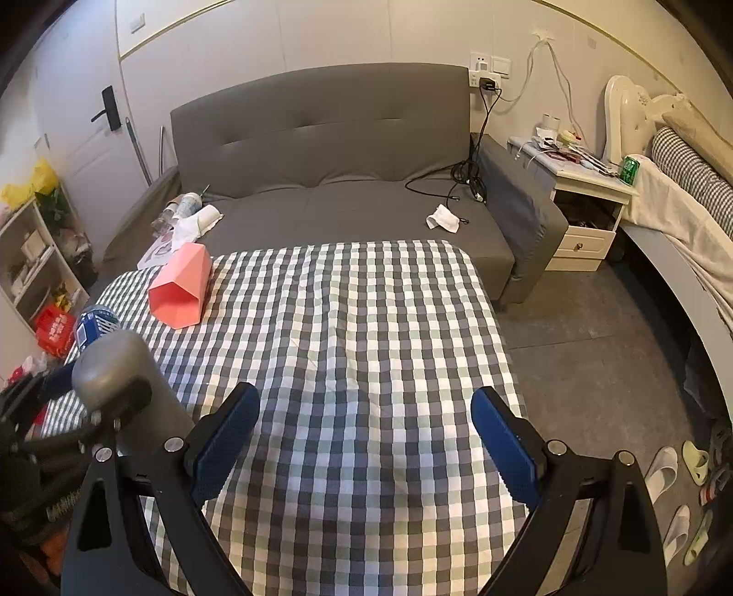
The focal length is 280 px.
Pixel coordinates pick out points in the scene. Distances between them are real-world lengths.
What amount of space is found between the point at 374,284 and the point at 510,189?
24.18 inches

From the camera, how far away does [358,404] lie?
0.203 metres

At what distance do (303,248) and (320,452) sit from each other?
244 millimetres

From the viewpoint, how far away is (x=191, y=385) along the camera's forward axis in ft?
0.727

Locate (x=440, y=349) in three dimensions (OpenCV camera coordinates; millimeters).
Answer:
(63, 35, 238)

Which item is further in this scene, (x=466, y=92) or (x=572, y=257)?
(x=572, y=257)

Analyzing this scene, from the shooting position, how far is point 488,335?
0.241 m

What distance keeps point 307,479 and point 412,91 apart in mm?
1048

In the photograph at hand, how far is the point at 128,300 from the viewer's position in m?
0.310

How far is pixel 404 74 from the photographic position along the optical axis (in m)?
0.703

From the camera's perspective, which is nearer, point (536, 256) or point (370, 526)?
point (370, 526)

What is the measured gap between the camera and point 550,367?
0.748m

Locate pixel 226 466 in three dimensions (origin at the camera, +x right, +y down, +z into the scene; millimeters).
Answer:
(-46, 51, 73)

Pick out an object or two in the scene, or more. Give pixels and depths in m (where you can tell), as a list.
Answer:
- grey cup (119, 372)
- grey sofa (320, 138): 0.849 m

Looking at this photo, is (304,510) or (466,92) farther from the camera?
(466,92)

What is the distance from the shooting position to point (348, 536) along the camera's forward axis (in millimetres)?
141

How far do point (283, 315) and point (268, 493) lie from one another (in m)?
0.165

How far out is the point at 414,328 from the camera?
25.4cm
